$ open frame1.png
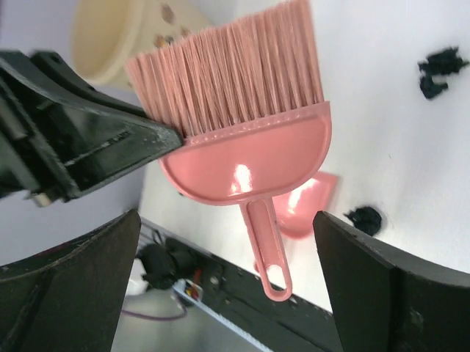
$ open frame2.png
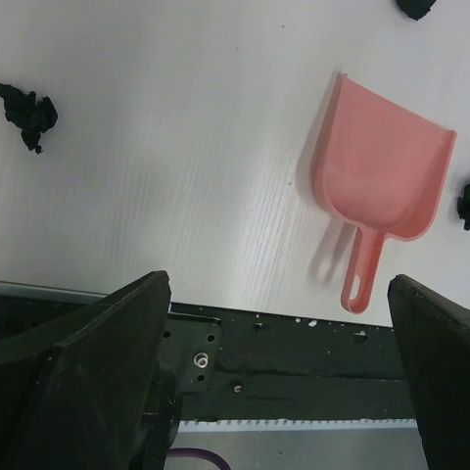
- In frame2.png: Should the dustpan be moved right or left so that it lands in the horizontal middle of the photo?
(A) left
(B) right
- A
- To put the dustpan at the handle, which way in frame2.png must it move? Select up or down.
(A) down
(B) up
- A
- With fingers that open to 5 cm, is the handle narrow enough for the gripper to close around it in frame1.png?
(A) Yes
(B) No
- A
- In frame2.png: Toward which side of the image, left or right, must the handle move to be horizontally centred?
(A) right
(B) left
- B
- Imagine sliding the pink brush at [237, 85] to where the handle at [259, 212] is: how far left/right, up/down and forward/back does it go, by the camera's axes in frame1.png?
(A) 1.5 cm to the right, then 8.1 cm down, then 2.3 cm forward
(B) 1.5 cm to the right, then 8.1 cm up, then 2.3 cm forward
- A
